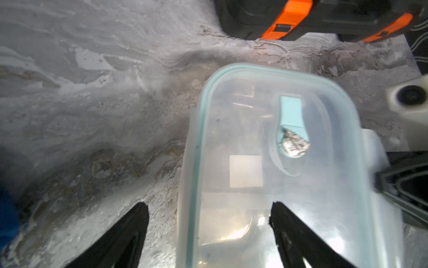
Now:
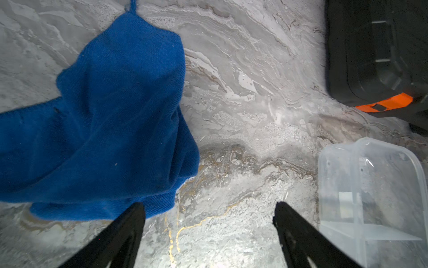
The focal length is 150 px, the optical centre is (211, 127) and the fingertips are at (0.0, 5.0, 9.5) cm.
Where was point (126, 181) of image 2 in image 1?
out of view
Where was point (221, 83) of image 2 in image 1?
[45, 77]
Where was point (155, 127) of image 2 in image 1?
out of view
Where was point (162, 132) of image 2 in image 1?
out of view
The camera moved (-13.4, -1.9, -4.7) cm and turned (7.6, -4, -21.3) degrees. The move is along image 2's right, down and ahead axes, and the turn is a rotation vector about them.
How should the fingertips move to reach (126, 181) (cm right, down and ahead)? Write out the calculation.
In image 1: out of view, so can't triangulate
Depth ≈ 13.8 cm
Right of the camera ≈ -7.8 cm
Down from the camera ≈ 4.7 cm
From the fingertips = (right, down, depth) - fingertips = (-7.8, 4.7, 13.8) - (0.0, 5.0, 9.5) = (-7.8, -0.3, 4.3) cm
Would closing now pinch that exact spot? no
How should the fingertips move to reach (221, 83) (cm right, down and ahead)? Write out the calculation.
In image 1: (45, 77)
Lens distortion: small
Corrected for the turn = (45, 77) rotated by (-7.6, 4, 21.3) degrees = (96, 52)
Parallax in x = 96 - 221 = -125 px
Pixels from centre = 96 - 211 = -115 px
Depth = (focal length × move right - pixels from centre × move ahead) / parallax = (150 × (-13.4) - (-115) × (-4.7)) / (-125) = (-2010 - 540.5) / (-125) = -2550.5 / (-125) = 20.4 cm
Right of the camera ≈ 1.4 cm
Down from the camera ≈ -5.6 cm
From the fingertips = (right, down, depth) - fingertips = (1.4, -5.6, 20.4) - (0.0, 5.0, 9.5) = (1.4, -10.6, 10.9) cm
Would closing now pinch that exact spot? no
